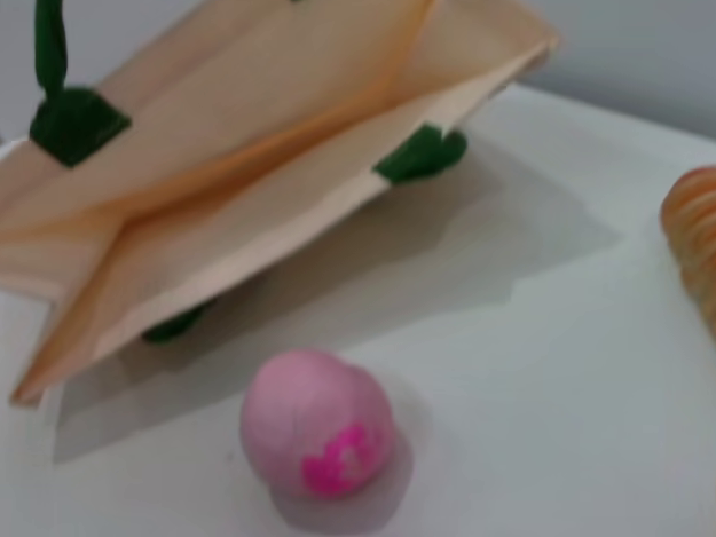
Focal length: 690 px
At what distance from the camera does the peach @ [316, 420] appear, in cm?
27.5
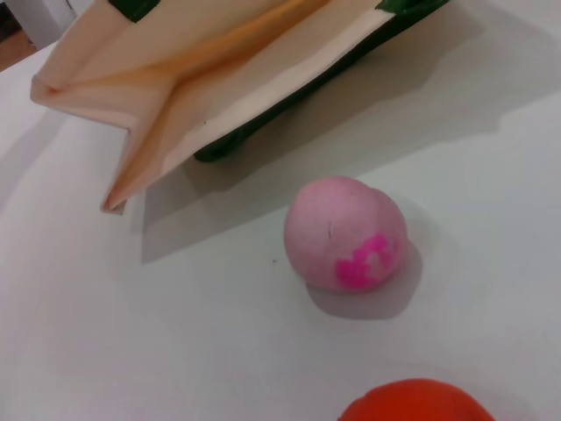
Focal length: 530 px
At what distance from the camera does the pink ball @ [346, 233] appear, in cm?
26.1
